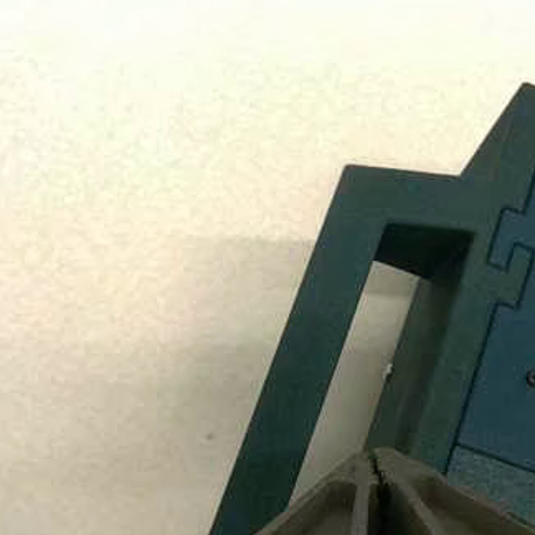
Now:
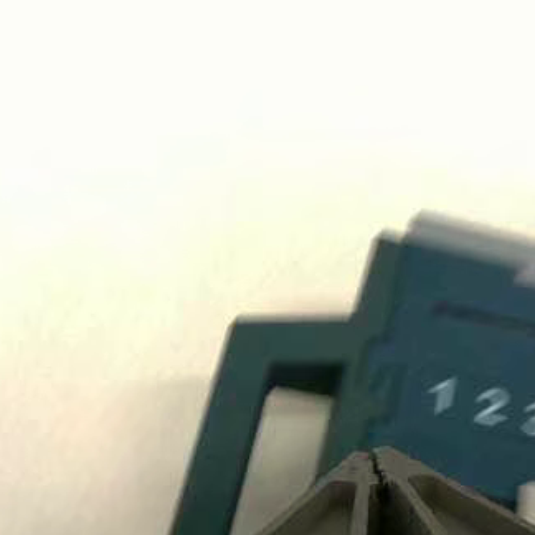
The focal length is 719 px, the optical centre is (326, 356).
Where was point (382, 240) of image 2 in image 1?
[525, 92]
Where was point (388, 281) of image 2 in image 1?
[534, 143]
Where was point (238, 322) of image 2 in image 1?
[353, 165]
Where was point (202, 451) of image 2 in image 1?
[300, 316]
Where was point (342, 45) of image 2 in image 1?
out of view
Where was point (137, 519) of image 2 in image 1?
[189, 387]
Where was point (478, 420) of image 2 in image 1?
out of view
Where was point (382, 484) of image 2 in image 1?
on the gripper
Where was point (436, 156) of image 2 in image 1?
out of view
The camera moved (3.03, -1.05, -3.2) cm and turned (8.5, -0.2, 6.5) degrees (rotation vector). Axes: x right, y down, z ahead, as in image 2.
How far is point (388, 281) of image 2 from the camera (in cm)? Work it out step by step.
Same point in image 1: (534, 143)
Lens distortion: small
With the camera's turn undone = (534, 143) rotated by (-8.5, 0.2, -6.5) degrees = (511, 233)
Shift in x = 511 − 388 = 123 px
Pixels from centre = 511 − 326 = 185 px
Depth = (focal length × move right − pixels from centre × move ahead) / shift = (719 × 3.03 − 185 × (-3.2)) / 123 = (2178.57 − (-592)) / 123 = 2770.57 / 123 = 22.5 cm
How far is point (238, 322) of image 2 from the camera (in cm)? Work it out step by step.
Same point in image 1: (353, 165)
Lens distortion: small
With the camera's turn undone = (353, 165) rotated by (-8.5, 0.2, -6.5) degrees = (339, 274)
Shift in x = 339 − 238 = 101 px
Pixels from centre = 339 − 326 = 13 px
Depth = (focal length × move right − pixels from centre × move ahead) / shift = (719 × 3.03 − 13 × (-3.2)) / 101 = (2178.57 − (-41.6)) / 101 = 2220.17 / 101 = 22.0 cm
